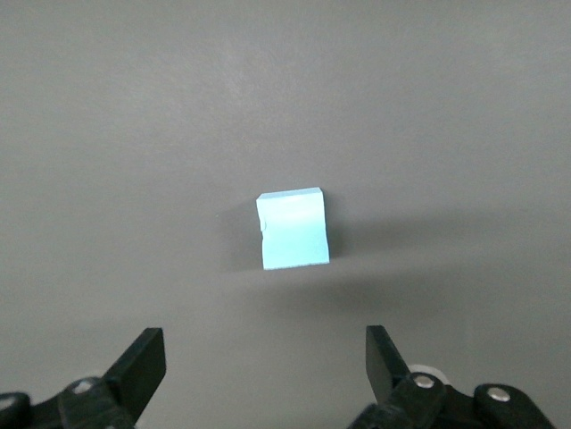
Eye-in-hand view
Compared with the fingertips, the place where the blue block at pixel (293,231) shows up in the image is higher.
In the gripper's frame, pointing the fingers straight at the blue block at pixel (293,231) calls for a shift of 1.4 cm right and 4.1 cm up.
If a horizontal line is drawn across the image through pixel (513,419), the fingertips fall above it.
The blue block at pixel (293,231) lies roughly 13.5 cm from the fingertips.
